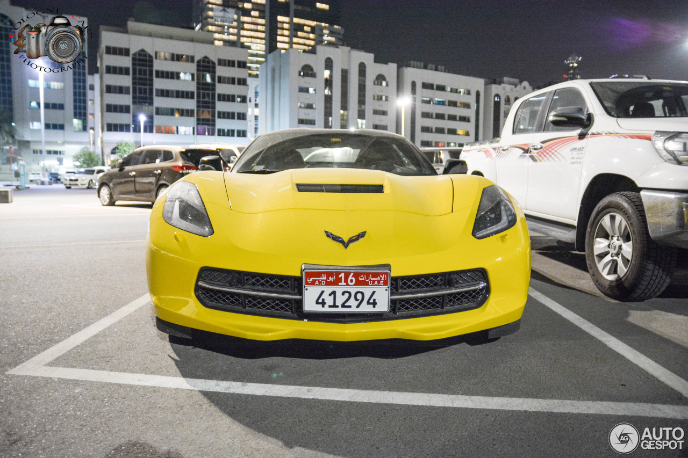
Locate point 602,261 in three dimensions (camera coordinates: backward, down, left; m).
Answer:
(-4.39, 0.28, -2.23)

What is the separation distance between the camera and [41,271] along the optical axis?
5.28 meters

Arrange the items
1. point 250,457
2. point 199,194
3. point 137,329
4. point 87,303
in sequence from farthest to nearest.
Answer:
point 87,303 > point 137,329 > point 199,194 > point 250,457

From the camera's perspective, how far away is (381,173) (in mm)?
3293

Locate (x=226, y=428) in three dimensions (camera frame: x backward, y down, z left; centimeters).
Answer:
(-210, 83, 49)

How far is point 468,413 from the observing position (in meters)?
2.24

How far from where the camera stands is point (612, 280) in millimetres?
4230

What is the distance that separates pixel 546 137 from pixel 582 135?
2.22 feet

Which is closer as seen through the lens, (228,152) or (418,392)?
(418,392)

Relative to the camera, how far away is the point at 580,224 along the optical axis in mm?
4738

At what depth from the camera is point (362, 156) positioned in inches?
163

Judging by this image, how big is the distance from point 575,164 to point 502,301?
2695 mm

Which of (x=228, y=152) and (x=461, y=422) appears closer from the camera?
(x=461, y=422)

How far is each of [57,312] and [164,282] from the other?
5.84 ft

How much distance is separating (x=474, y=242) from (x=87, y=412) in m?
1.96

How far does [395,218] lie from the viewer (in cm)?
262

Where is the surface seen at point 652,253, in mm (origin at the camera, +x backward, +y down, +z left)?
(-3857, 184, -2346)

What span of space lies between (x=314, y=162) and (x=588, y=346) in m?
2.30

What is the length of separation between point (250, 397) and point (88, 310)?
6.92ft

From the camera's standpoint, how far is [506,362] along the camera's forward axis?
2.89 m

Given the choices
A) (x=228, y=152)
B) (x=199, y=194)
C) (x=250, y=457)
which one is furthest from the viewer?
(x=228, y=152)

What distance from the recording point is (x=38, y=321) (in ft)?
11.6
